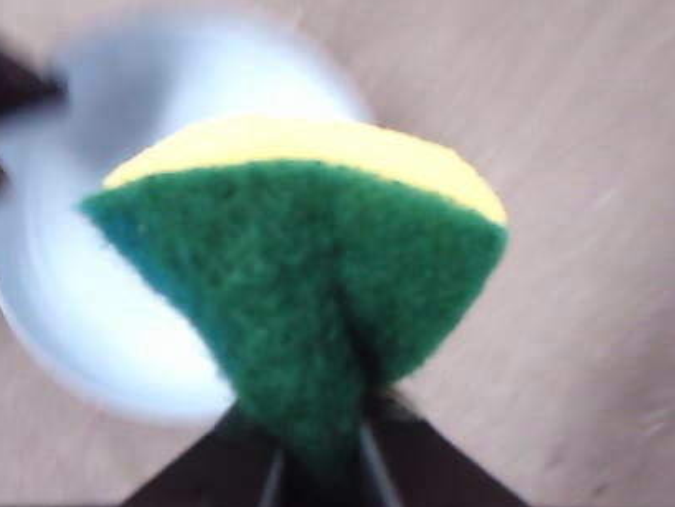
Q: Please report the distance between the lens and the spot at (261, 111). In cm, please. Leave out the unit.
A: 49.4
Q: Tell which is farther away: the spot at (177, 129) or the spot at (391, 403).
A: spot at (177, 129)
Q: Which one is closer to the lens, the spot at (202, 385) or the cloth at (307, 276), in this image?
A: cloth at (307, 276)
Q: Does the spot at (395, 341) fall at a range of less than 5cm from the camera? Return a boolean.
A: false
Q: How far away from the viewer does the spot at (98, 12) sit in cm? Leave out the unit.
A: 54.9
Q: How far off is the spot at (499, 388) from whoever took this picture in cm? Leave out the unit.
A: 39.4
